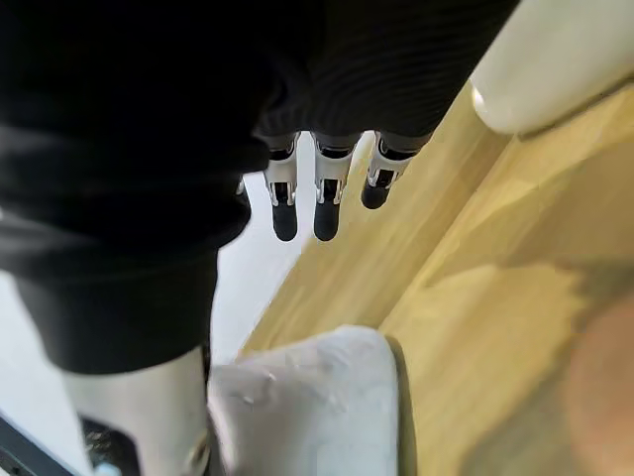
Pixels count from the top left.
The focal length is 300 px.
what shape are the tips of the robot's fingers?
they're rounded at the ends, like little capsules.
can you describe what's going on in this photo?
a robot hand with a black covering and metallic, black-tipped fingers hangs over a light wooden surface. there's a soft-looking whitish object at the bottom and a smooth white one at the top right. part of the view on the right is in shadow, with a blurry pinkish-brown patch at the edge.
Please report the distance between the lens and the point at x=546, y=265. (Unit: inches) Digits only.
2.8
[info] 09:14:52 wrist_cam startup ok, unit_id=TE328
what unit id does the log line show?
the unit id is TE328.
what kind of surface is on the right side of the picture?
it's a light brown surface that looks like wood.
